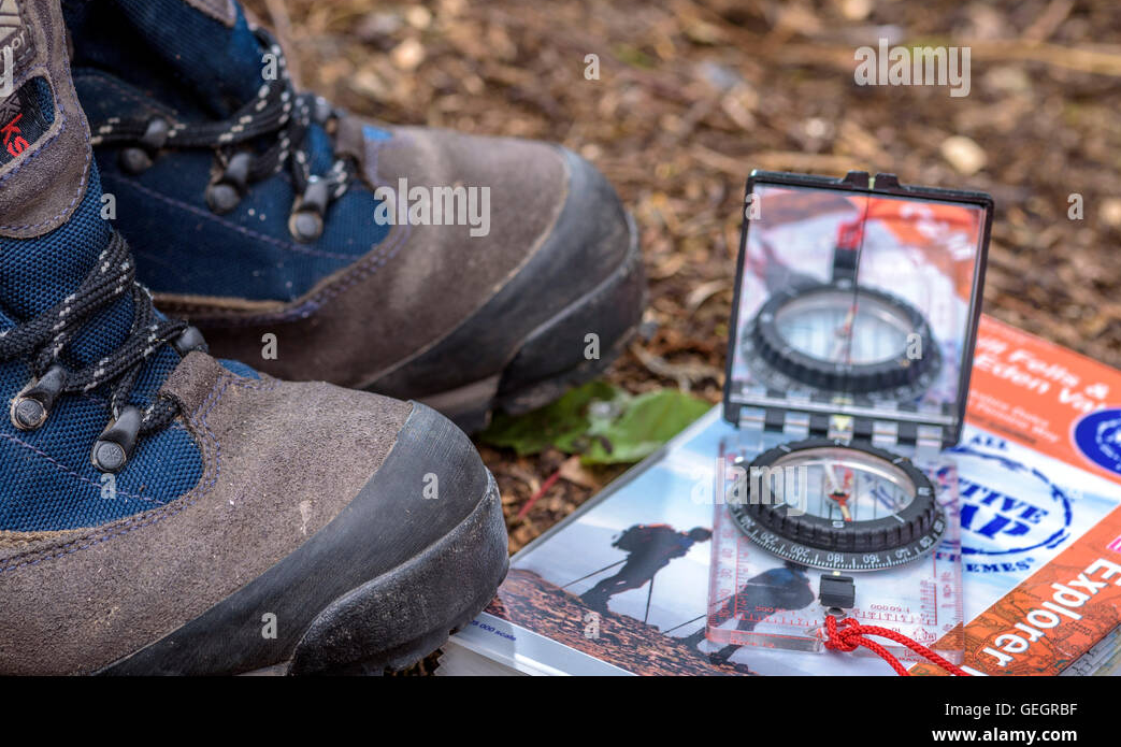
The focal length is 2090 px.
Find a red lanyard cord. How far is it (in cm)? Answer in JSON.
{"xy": [857, 640], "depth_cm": 49.6}
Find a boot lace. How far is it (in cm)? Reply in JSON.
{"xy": [37, 334], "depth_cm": 47.0}
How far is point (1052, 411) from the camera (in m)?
0.59
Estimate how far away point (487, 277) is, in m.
0.57
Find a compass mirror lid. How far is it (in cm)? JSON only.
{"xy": [856, 307], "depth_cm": 60.1}
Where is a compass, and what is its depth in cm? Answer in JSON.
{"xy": [837, 506], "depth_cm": 53.7}
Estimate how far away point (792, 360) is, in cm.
57.8
